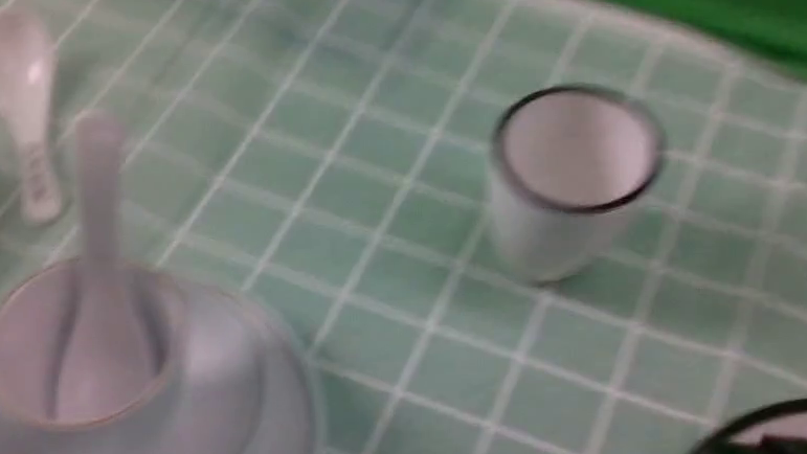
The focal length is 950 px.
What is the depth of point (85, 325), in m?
0.373
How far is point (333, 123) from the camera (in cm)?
55.0
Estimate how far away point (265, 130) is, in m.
0.544
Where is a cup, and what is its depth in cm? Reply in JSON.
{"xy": [577, 142], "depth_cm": 45.1}
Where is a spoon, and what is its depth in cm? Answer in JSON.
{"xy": [14, 48], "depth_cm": 54.5}
